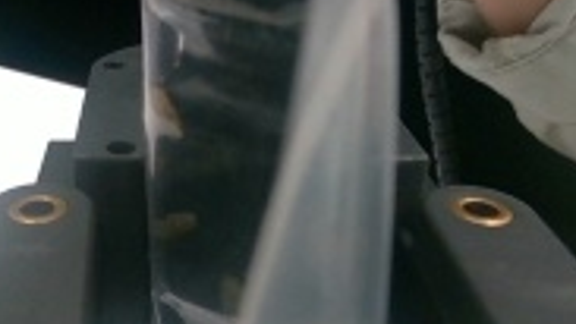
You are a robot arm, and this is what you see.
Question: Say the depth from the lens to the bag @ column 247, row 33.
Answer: 6.8 centimeters

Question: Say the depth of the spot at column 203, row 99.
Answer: 7.2 centimeters

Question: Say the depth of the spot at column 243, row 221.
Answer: 7.5 centimeters

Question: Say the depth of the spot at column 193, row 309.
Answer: 8.1 centimeters

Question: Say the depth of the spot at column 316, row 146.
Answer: 7.1 centimeters

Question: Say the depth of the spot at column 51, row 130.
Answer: 48.9 centimeters

